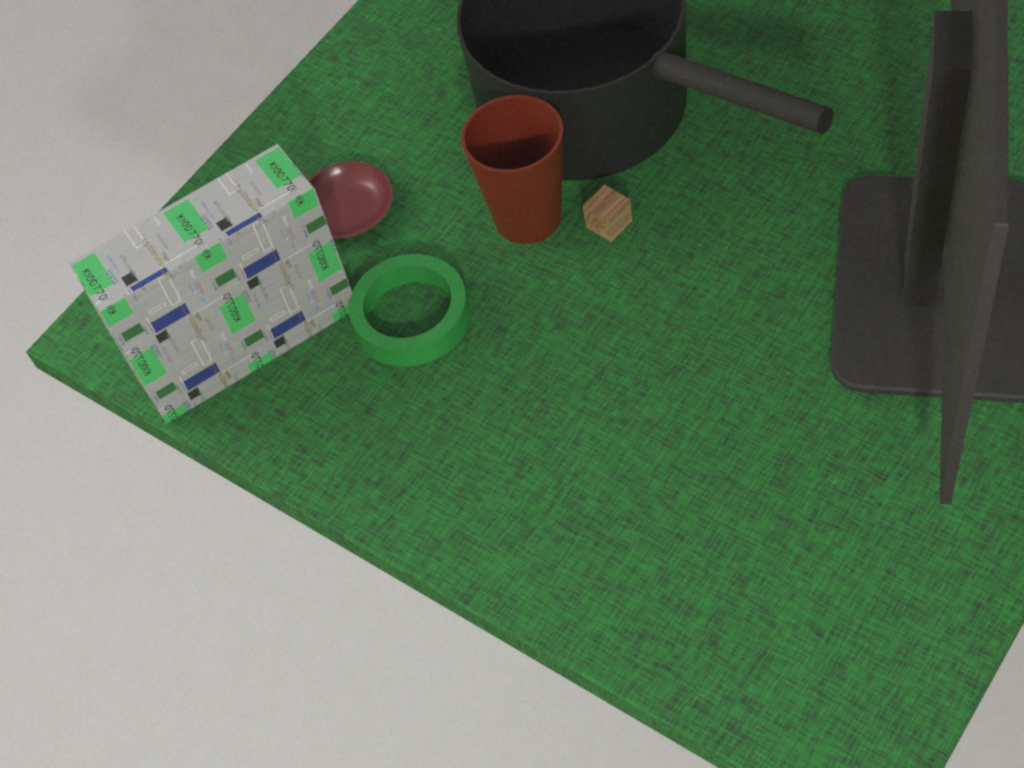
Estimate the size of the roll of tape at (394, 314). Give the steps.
Real size ≈ 9.8 cm
Endpoints: (354, 328), (465, 291)
Size in the image = √((465 − 354)² + (328 − 291)²) = 117 px
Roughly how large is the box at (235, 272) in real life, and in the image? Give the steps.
Real size ≈ 19.0 cm
Endpoints: (117, 343), (325, 219)
Size in the image = √((325 − 117)² + (343 − 219)²) = 242 px
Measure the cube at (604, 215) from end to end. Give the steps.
Real size ≈ 4.0 cm
Endpoints: (592, 230), (622, 195)
Size in the image = √((622 − 592)² + (230 − 195)²) = 46 px
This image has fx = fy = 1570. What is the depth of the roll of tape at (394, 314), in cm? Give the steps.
Depth = focal length × real size ÷ size in the image = 1570 × 9.8 ÷ 117 = 131.5 cm
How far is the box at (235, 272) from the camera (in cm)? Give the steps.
Depth = focal length × real size ÷ size in the image = 1570 × 19.0 ÷ 242 = 123.3 cm
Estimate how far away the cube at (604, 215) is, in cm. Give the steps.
Depth = focal length × real size ÷ size in the image = 1570 × 4.0 ÷ 46 = 136.5 cm
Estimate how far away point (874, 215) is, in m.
1.335
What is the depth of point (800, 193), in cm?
137.1
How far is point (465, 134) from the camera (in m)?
1.313
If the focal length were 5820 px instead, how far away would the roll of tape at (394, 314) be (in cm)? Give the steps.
Depth = focal length × real size ÷ size in the image = 5820 × 9.8 ÷ 117 = 487.5 cm
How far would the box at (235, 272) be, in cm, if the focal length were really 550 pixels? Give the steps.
Depth = focal length × real size ÷ size in the image = 550 × 19.0 ÷ 242 = 43.2 cm
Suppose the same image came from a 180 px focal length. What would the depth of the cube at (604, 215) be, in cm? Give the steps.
Depth = focal length × real size ÷ size in the image = 180 × 4.0 ÷ 46 = 15.7 cm
